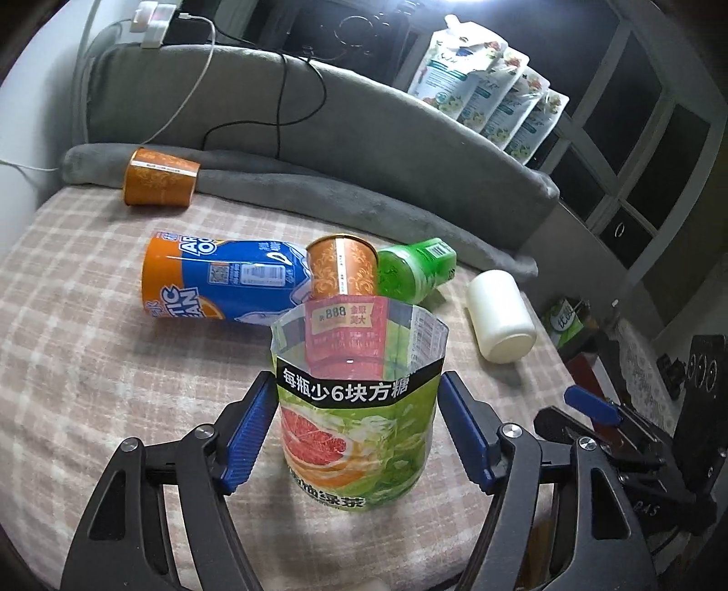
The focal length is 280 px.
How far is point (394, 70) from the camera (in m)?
0.803
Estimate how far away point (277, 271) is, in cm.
18.0
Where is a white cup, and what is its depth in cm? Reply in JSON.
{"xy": [504, 327], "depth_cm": 26.2}
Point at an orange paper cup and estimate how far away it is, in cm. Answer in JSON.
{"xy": [155, 179], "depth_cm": 21.5}
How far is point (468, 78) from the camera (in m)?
0.337
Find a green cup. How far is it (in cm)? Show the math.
Position in the image: (410, 272)
Edge pixels: (411, 244), (422, 299)
Apparent size = sqrt((422 - 411)**2 + (299 - 244)**2) = 56 px
Physical size ~ 5.4 cm
Depth = focal length * physical size / apparent size = 280 * 5.4 / 56 = 27.0 cm
